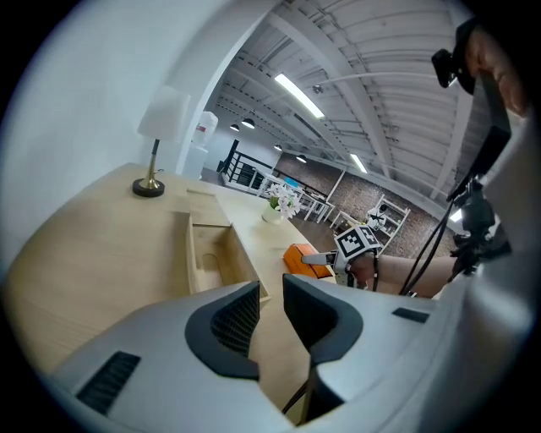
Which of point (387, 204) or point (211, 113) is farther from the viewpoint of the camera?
point (387, 204)

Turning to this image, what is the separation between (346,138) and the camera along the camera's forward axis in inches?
120.06

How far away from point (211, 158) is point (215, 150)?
1.148 feet

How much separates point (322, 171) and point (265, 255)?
210.14 inches

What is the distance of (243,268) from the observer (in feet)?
0.872

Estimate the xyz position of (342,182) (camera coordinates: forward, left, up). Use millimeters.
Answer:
(4323, -2632, 1226)

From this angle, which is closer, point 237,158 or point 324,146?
point 237,158

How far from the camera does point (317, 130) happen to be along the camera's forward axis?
10.329 feet

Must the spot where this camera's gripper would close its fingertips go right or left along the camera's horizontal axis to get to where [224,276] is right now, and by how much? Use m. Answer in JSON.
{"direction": "left", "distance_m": 0.120}

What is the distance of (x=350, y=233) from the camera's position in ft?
0.896

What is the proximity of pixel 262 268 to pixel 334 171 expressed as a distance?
17.073 feet

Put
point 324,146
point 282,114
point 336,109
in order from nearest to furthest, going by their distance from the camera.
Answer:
point 336,109 → point 282,114 → point 324,146

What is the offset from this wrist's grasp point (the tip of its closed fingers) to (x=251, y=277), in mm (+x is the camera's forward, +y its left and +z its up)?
(131, 50, -74)

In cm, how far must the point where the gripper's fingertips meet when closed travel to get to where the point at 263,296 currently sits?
13.2

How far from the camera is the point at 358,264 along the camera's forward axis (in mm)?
259

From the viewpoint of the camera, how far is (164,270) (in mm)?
210

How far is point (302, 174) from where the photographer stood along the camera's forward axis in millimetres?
5228

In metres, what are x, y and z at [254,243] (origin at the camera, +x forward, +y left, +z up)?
(0.450, 0.062, -0.104)

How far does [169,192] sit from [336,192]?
195.53 inches

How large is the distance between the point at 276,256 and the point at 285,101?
3.592 m

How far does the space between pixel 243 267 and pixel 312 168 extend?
5.618m

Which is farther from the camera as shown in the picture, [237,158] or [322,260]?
[237,158]

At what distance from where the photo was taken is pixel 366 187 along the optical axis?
146.07 inches

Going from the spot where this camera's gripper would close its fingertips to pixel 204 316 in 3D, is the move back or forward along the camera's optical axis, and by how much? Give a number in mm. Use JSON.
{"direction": "back", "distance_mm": 59}

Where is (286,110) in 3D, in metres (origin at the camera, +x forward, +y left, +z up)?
(3.195, -0.447, 3.162)

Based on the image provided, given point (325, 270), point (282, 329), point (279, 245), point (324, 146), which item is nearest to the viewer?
point (282, 329)

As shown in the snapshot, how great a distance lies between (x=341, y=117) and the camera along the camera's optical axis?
7.629ft
